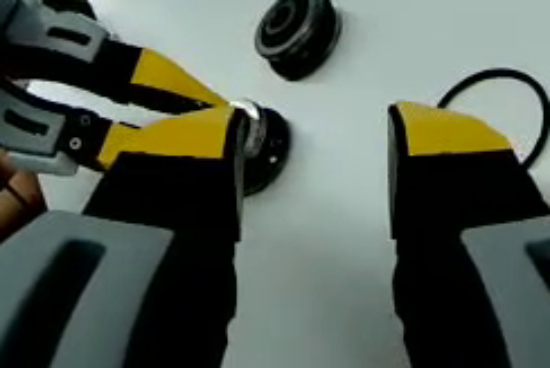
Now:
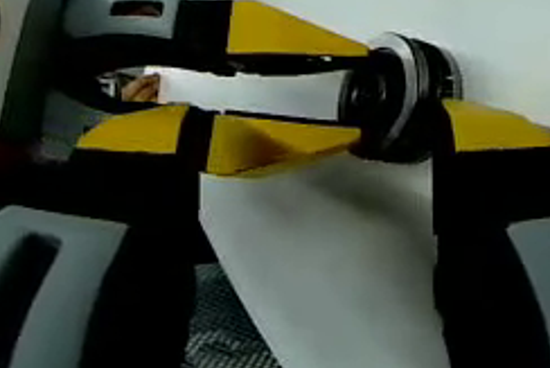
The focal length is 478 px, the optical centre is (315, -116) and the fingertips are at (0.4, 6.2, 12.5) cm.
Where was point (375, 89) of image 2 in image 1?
[235, 134]
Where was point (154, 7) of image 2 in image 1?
[82, 38]
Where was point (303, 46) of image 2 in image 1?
[180, 95]
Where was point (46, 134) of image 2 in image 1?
out of view
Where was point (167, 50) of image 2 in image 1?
[82, 71]
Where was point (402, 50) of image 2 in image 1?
[252, 114]
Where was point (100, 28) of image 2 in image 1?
[36, 41]
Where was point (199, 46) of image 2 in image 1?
[109, 73]
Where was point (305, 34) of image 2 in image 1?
[191, 85]
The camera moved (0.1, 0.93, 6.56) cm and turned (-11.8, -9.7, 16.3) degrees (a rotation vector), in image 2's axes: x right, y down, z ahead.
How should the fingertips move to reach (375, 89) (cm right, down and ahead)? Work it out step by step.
Same point in image 1: (235, 134)
Lens distortion: too large to triangulate
Depth ≈ 13.2 cm
Right of the camera ≈ 1.8 cm
Down from the camera ≈ 6.1 cm
From the fingertips = (right, down, depth) - fingertips = (1.8, 6.1, 13.2) - (0.4, 6.2, 12.5) = (1.4, -0.1, 0.7) cm
Is that point where the fingertips would close? maybe
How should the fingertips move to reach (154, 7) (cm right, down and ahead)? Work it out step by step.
Same point in image 1: (82, 38)
Lens distortion: too large to triangulate
Depth ≈ 16.6 cm
Right of the camera ≈ -6.0 cm
Down from the camera ≈ 4.6 cm
From the fingertips = (right, down, depth) - fingertips = (-6.0, 4.6, 16.6) - (0.4, 6.2, 12.5) = (-6.4, -1.6, 4.1) cm
Is that point where the fingertips would close? no
